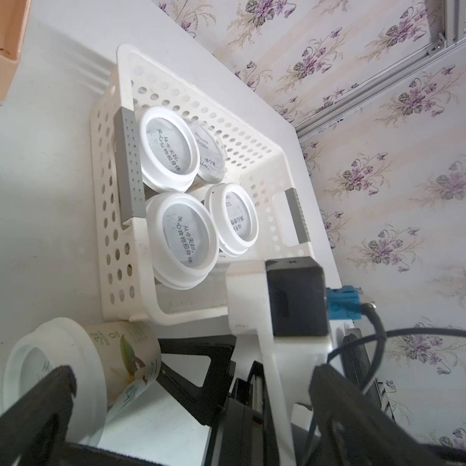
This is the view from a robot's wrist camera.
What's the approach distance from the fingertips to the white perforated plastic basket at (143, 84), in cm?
Moving straight along its axis, the tool tip reaches the level of the white perforated plastic basket at (143, 84) after 22.1 cm.
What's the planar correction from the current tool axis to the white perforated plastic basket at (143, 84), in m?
Aligning the claw with the white perforated plastic basket at (143, 84) in the gripper's frame takes 0.049 m to the left and 0.091 m up.
